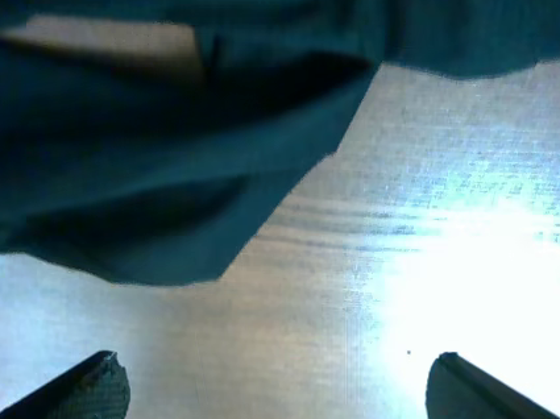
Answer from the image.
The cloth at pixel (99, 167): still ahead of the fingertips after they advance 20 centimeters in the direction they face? No
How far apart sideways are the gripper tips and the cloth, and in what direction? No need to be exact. For the cloth: 8 centimeters to the left.
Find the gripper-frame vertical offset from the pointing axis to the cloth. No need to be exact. Target offset 1 centimeter up.
